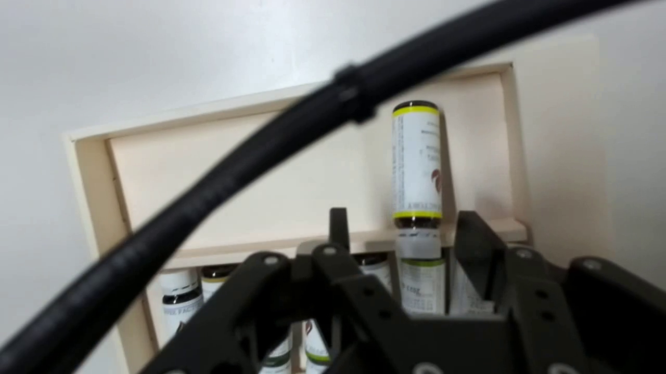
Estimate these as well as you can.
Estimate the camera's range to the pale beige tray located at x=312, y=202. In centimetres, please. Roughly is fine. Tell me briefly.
23cm or so.

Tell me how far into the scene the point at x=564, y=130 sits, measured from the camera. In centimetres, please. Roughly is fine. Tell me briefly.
Depth: 18cm.

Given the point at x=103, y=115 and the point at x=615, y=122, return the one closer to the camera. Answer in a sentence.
I'd say the point at x=615, y=122.

